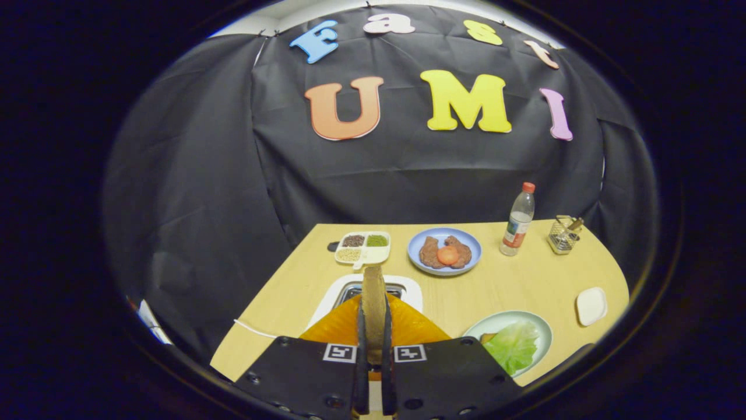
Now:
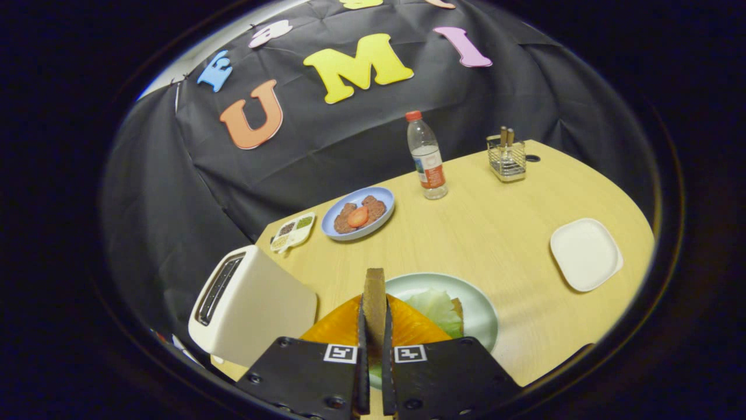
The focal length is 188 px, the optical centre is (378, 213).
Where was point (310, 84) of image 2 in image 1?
[417, 101]
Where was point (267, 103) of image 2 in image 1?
[366, 100]
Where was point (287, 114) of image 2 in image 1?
[383, 120]
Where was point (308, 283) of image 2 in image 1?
hidden
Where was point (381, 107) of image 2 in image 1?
[473, 152]
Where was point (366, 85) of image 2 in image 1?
[469, 125]
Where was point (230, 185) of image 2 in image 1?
[285, 168]
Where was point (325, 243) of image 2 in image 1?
[408, 271]
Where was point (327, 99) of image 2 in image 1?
[430, 123]
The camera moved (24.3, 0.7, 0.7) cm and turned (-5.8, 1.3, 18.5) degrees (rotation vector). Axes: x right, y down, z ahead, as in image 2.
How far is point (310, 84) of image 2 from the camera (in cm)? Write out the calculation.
Same point in image 1: (417, 101)
Lens distortion: too large to triangulate
Depth ≈ 53.0 cm
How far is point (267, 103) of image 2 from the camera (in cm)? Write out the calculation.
Same point in image 1: (366, 100)
Lens distortion: too large to triangulate
Depth ≈ 54.7 cm
